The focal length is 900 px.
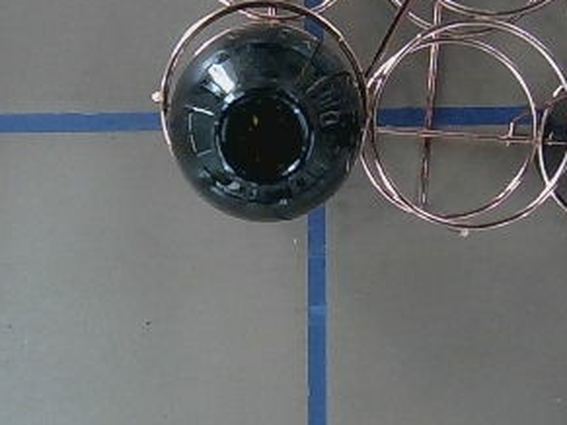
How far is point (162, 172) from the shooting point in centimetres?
48.9

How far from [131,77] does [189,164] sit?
177 mm

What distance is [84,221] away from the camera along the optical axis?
49.1 centimetres

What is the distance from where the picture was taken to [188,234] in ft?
1.612

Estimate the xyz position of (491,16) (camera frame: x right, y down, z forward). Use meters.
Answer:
(0.097, -0.091, 0.421)

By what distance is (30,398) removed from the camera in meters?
0.497

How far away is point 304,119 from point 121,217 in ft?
0.901

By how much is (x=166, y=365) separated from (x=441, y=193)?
178 mm

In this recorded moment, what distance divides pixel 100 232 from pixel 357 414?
0.569ft

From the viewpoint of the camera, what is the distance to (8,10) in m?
0.483

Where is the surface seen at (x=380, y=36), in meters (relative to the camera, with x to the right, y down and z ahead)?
(0.052, -0.094, 0.483)

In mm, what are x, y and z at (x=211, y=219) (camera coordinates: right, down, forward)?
(-39, 4, 491)

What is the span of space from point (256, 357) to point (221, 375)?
0.022 metres

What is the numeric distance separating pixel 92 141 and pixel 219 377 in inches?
5.74

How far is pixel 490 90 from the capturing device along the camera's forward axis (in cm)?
48.6

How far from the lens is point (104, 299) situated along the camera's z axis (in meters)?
0.494

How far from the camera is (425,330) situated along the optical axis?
495mm

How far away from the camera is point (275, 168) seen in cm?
23.4
